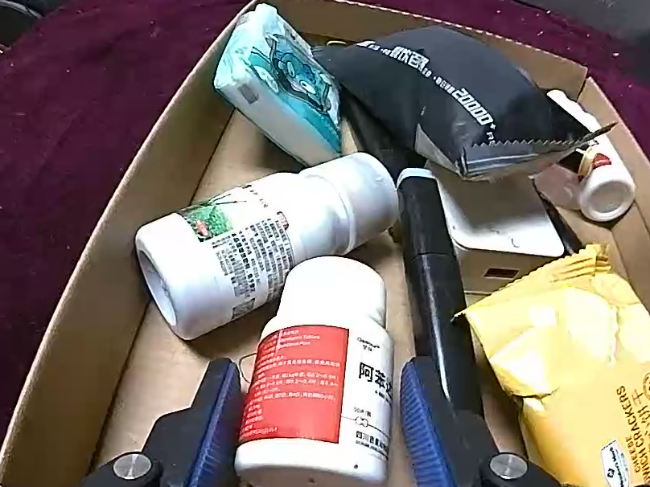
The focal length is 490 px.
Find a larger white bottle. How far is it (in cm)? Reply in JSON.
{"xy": [264, 235], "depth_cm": 13.1}
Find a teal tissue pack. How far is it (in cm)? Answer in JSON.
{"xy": [276, 82], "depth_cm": 17.6}
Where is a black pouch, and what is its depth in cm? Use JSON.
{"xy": [442, 90], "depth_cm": 15.6}
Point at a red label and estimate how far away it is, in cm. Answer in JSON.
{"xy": [318, 388], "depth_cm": 10.1}
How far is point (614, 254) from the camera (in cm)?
20.2
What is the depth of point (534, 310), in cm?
12.1
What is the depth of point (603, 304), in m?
0.122
